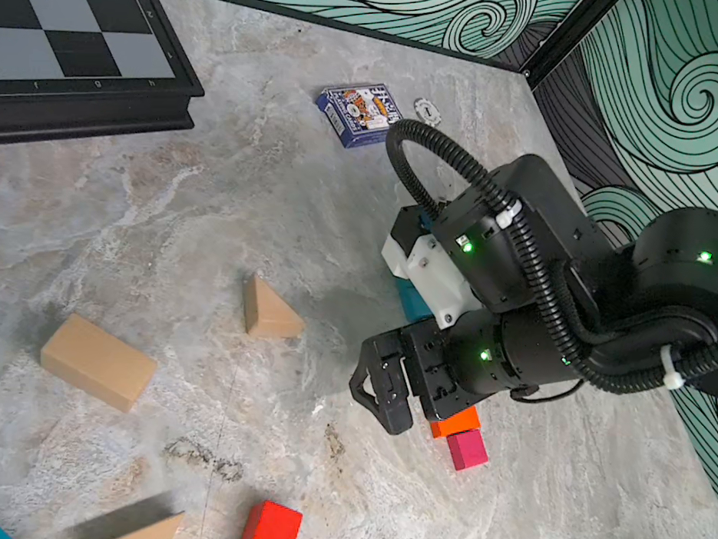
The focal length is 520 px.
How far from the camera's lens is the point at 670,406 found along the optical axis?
2.153 ft

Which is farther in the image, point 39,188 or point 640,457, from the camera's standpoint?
point 640,457

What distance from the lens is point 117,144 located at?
17.58 inches

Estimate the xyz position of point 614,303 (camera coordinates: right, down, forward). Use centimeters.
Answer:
(13.6, 1.7, 25.9)

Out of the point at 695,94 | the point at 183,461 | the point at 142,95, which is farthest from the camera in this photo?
the point at 695,94

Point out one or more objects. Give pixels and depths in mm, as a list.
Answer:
- tan bar [98,361]: 339 mm

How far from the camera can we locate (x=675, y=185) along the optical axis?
71.9 cm

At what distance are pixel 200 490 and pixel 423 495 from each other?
0.184 m

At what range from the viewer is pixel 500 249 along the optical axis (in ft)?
0.950

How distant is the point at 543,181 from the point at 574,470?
1.204 feet

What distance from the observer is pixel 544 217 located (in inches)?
10.72

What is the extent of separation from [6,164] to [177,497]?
0.818ft

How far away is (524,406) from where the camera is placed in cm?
52.7

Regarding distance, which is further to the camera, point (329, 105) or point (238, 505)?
point (329, 105)

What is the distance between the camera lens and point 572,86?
2.755ft

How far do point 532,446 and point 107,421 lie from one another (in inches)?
15.20

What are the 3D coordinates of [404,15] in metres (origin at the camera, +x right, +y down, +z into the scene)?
(0.066, -0.319, 0.730)

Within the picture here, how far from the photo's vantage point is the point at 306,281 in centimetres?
47.1
